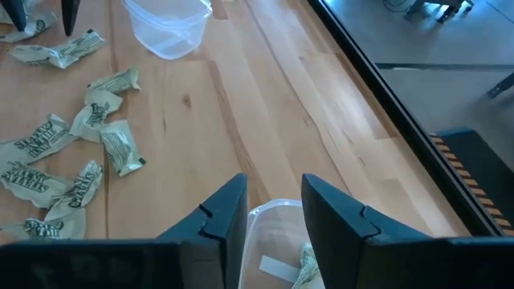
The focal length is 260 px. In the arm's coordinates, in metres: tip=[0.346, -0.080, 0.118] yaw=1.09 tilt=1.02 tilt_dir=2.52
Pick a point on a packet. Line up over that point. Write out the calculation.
Packet: at (303, 263)
Spot straight below the gripper: (233, 260)
Gap right in the picture ≈ 0.060 m
Gap up in the picture ≈ 0.000 m
Picture right, in the arm's axes = (cos(yaw), sin(yaw)) = (cos(1.09), sin(1.09)) = (0.462, 0.887)
Picture up, in the arm's axes = (-sin(yaw), cos(yaw)) = (-0.887, 0.462)
Move = gap right × picture right + gap up × picture up = 0.060 × (0.462, 0.887) + 0.000 × (-0.887, 0.462) = (0.028, 0.053) m
Target = tip + move = (0.346, -0.080) + (0.028, 0.053) = (0.374, -0.027) m
Distance to move = √(0.028² + 0.053²) = 0.060 m
Lined up before moving (within 0.02 m)? 0.060 ≥ 0.02, so no
